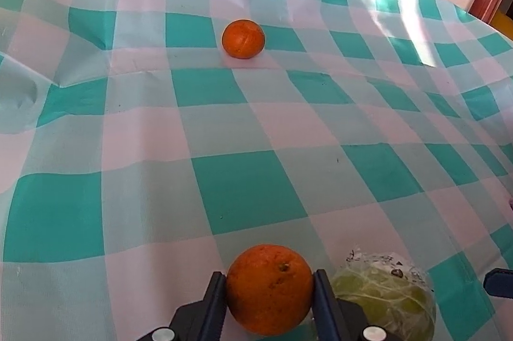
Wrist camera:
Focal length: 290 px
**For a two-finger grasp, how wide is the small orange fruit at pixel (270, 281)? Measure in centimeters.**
3.2 cm

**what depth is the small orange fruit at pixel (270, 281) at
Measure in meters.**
0.103 m

